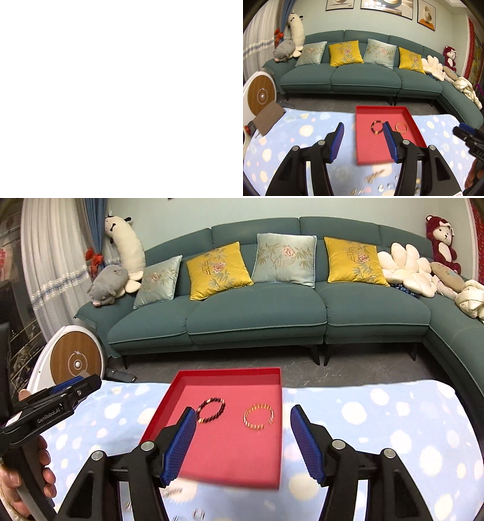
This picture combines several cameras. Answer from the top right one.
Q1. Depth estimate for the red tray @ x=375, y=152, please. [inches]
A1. around 10.9 inches

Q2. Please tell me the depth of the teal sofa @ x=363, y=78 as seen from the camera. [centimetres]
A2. around 85.2 centimetres

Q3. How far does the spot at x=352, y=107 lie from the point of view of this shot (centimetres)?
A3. around 103.9 centimetres

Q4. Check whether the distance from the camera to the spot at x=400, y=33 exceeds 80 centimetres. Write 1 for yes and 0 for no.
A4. 1

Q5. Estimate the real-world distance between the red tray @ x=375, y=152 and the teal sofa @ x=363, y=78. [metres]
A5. around 0.691 metres

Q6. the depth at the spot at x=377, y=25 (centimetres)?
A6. around 113.8 centimetres

